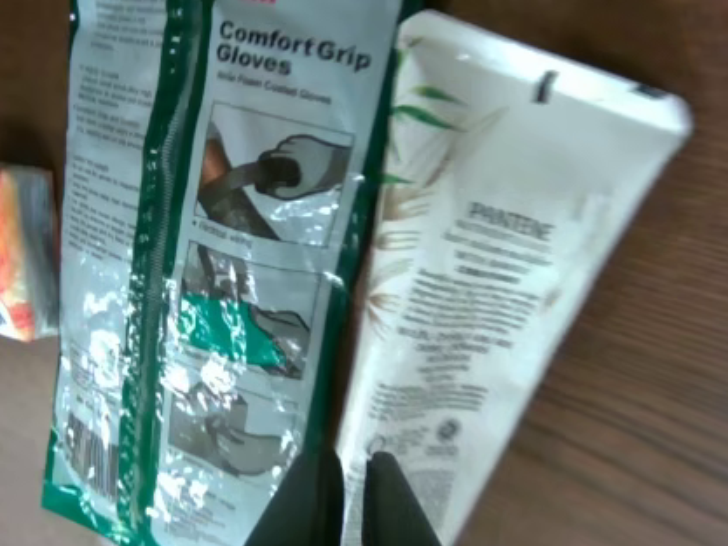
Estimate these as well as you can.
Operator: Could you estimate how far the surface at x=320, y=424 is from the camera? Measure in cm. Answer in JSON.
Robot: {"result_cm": 20.0}
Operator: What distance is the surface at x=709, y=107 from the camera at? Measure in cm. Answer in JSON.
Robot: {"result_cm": 14.7}
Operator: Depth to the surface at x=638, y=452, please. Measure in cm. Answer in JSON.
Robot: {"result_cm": 17.0}
